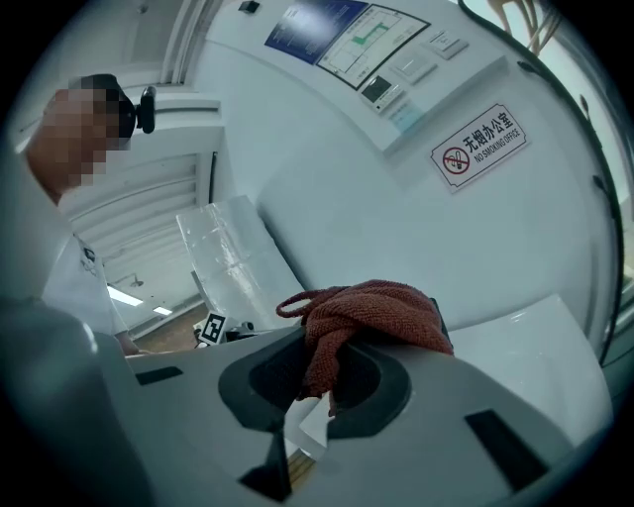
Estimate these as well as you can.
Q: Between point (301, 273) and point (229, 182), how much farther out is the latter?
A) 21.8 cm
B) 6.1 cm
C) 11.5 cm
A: A
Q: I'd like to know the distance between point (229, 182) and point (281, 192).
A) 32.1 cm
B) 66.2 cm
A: B
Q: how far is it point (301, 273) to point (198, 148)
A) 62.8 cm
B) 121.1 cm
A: B
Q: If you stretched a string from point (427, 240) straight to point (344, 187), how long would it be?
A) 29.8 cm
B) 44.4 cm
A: A
